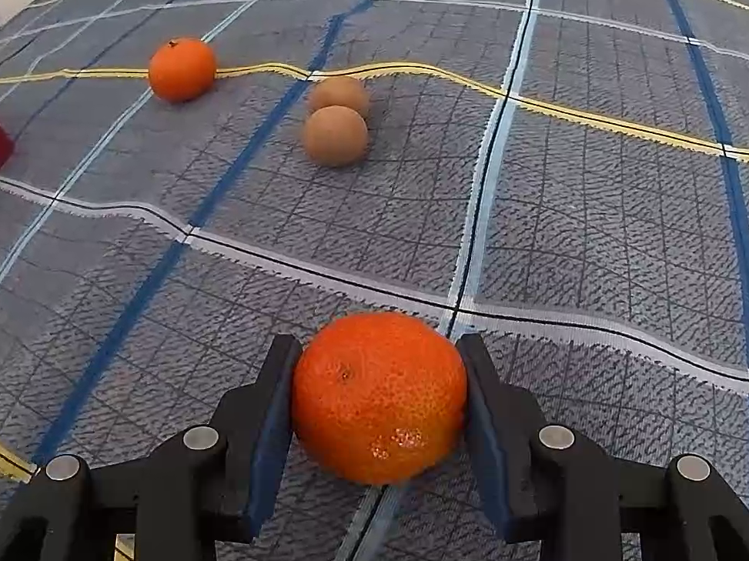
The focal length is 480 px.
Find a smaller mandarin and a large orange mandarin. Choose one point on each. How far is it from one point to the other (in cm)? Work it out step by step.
Smaller mandarin: pixel (181, 68), depth ≈ 22.6 cm
Large orange mandarin: pixel (379, 399), depth ≈ 9.0 cm
Difference across the image ≈ 15.6 cm
Depth difference = 22.6 - 9.0 = 13.6 cm
Straight-line distance = √(difference across the image² + depth difference²) = √(15.6² + 13.6²) = 20.7 cm
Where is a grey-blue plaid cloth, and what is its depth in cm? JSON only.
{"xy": [642, 181], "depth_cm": 16.4}
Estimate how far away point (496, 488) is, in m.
0.072
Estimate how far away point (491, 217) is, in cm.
16.1
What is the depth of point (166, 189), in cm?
19.4
